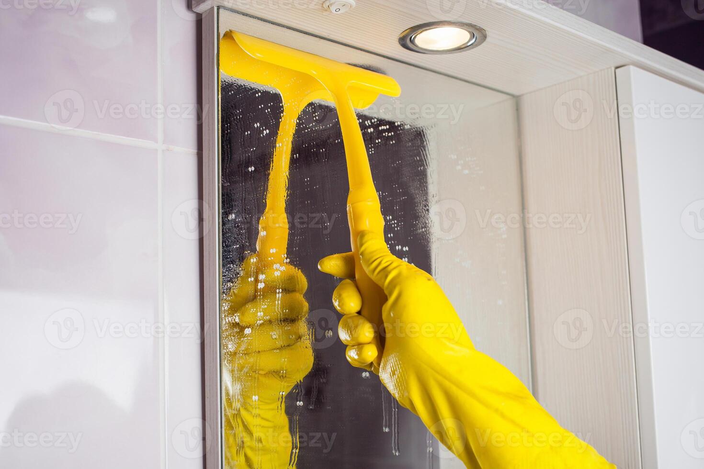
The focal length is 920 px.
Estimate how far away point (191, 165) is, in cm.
71.3
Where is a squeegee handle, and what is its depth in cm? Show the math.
Position in the image: (364, 282)
Endpoints: (361, 202), (377, 372)
Apparent size = √((377 − 361)² + (372 − 202)²) = 171 px
Actual size ≈ 14.2 cm
Distance = focal length × actual size / apparent size = 920 × 14.2 / 171 = 76.4 cm
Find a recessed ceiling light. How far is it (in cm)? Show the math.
Position in the image: (442, 37)
Endpoints: (398, 39), (486, 34)
Apparent size = √((486 − 398)² + (39 − 34)²) = 88 px
Actual size ≈ 7.6 cm
Distance = focal length × actual size / apparent size = 920 × 7.6 / 88 = 79.5 cm
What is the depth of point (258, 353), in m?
0.71
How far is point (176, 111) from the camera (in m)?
0.71
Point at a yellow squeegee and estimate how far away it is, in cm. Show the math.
Position in the image: (296, 95)
Endpoints: (287, 48), (377, 365)
Apparent size = √((377 − 287)² + (365 − 48)²) = 330 px
Actual size ≈ 27.1 cm
Distance = focal length × actual size / apparent size = 920 × 27.1 / 330 = 75.6 cm
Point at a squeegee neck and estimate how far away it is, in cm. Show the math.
Position in the image: (354, 152)
Endpoints: (341, 92), (365, 200)
Apparent size = √((365 − 341)² + (200 − 92)²) = 111 px
Actual size ≈ 9.4 cm
Distance = focal length × actual size / apparent size = 920 × 9.4 / 111 = 77.9 cm
